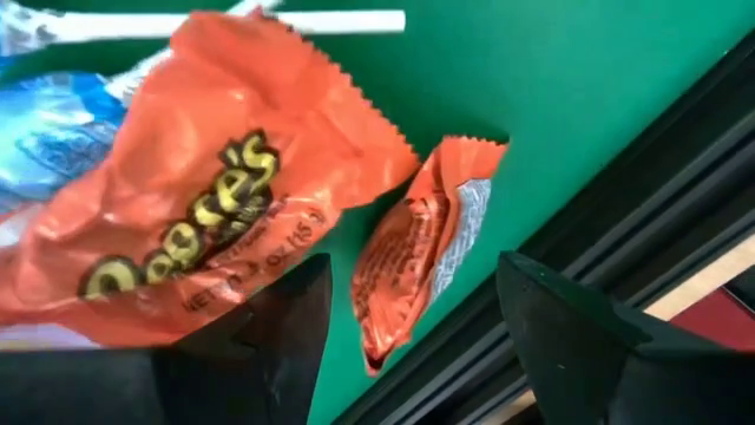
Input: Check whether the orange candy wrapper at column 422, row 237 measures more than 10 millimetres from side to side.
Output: Yes
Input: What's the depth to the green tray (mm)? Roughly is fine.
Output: 92 millimetres
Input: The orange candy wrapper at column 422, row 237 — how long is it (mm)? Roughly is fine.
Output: 61 millimetres
